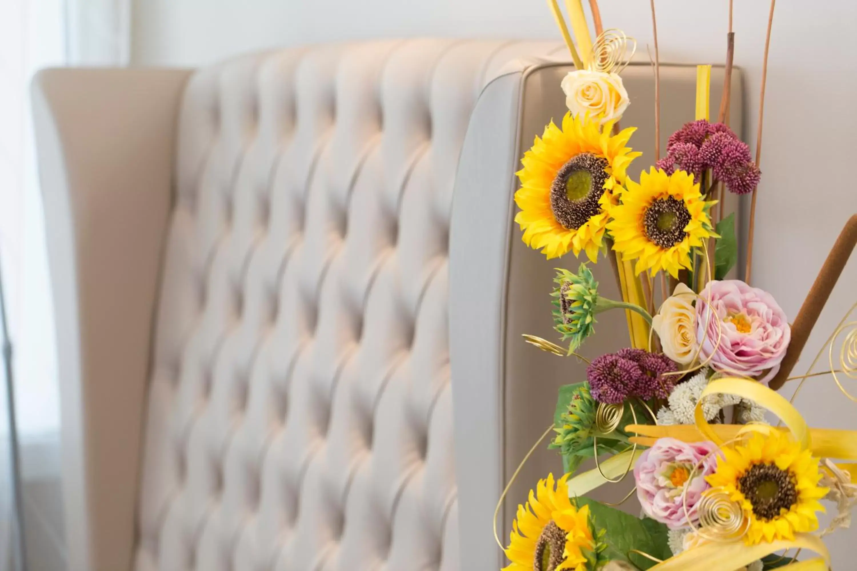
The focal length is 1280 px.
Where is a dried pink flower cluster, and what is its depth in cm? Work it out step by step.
Position in the image: (711, 156)
Edge pixels: (669, 139), (761, 174)
Span in the image = √((761 − 669)² + (174 − 139)²) = 98 px
True span ≈ 8.7 cm
Depth = focal length × true span ÷ span in the image = 1280 × 8.7 ÷ 98 = 113.6 cm
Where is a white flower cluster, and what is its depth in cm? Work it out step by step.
Position in the image: (709, 404)
Edge pixels: (658, 410), (764, 409)
Span in the image = √((764 − 658)² + (410 − 409)²) = 106 px
True span ≈ 9.2 cm
Depth = focal length × true span ÷ span in the image = 1280 × 9.2 ÷ 106 = 111.1 cm
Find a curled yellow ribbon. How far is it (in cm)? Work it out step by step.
Position in the image: (758, 398)
Edge pixels: (699, 396), (806, 421)
Span in the image = √((806 − 699)² + (421 − 396)²) = 110 px
True span ≈ 8.9 cm
Depth = focal length × true span ÷ span in the image = 1280 × 8.9 ÷ 110 = 103.6 cm
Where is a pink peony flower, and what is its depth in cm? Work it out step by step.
Position in the image: (741, 329)
Edge pixels: (707, 285), (776, 373)
Span in the image = √((776 − 707)² + (373 − 285)²) = 112 px
True span ≈ 9.7 cm
Depth = focal length × true span ÷ span in the image = 1280 × 9.7 ÷ 112 = 110.9 cm
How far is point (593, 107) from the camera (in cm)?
118.8
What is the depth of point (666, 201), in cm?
110.5
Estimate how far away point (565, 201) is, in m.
1.155
